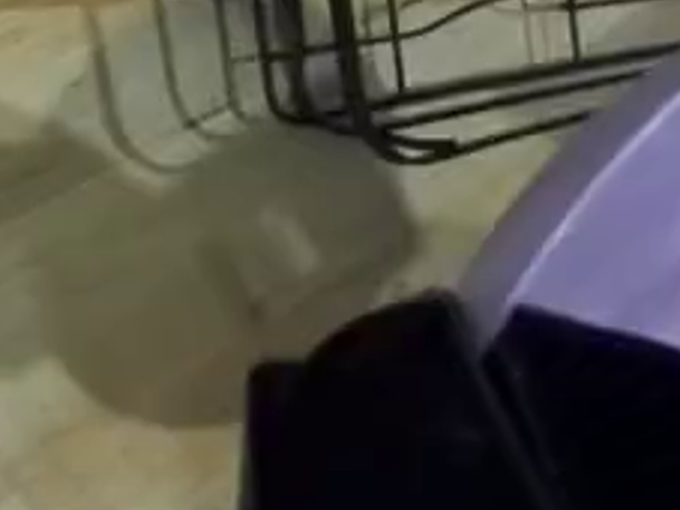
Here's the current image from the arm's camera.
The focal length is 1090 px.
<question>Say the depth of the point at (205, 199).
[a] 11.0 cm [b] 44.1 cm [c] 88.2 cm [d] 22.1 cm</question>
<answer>b</answer>
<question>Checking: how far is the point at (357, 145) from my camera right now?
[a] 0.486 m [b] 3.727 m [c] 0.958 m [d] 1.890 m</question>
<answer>a</answer>
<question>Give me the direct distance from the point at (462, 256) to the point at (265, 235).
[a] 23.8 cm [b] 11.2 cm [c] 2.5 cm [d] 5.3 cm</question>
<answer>b</answer>
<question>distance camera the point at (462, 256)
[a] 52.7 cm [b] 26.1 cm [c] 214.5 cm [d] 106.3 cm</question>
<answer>a</answer>
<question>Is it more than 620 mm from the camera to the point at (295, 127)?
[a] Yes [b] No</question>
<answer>b</answer>
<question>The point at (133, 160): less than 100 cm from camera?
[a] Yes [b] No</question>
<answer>a</answer>
